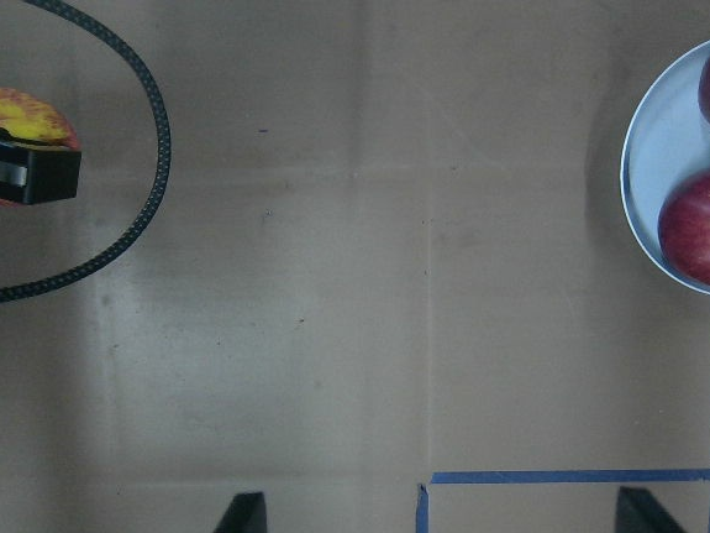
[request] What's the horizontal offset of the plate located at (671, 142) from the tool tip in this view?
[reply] 18.3cm right.
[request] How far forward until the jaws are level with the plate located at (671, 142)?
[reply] 26.7cm.
